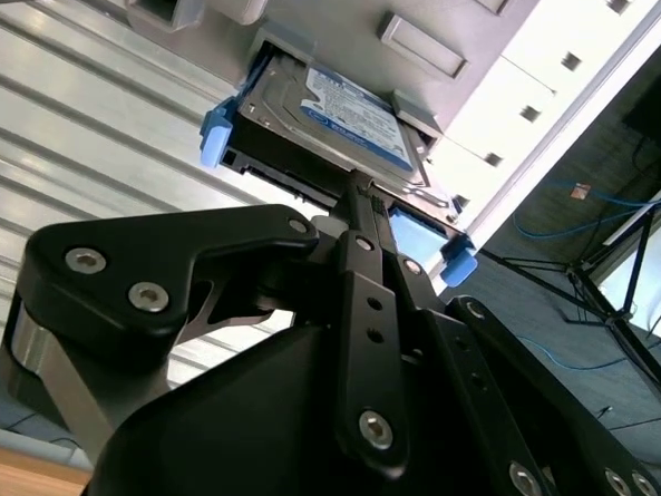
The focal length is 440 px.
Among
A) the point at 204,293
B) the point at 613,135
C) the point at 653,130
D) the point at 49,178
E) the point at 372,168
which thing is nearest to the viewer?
the point at 204,293

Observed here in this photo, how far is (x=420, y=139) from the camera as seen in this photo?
260 mm

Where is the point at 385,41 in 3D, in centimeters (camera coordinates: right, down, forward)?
(3.3, -12.6, 26.7)

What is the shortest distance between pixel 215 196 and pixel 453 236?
0.718ft

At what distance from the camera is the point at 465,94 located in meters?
0.294

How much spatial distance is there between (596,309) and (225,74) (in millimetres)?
1133

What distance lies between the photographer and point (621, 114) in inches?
43.97

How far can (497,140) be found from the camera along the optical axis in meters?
0.320

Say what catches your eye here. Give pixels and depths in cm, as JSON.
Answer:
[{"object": "disk", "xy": [329, 115], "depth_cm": 20.1}]

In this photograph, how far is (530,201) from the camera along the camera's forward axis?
4.132 ft

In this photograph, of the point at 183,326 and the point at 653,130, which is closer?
the point at 183,326

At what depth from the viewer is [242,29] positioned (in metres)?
0.273

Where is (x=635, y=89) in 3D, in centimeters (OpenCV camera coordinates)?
(75.8, -39.3, 108.1)

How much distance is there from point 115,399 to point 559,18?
0.320m

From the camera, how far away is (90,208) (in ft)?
1.151

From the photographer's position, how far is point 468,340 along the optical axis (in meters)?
0.096

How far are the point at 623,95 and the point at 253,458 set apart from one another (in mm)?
1335

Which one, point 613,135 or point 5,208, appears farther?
point 613,135
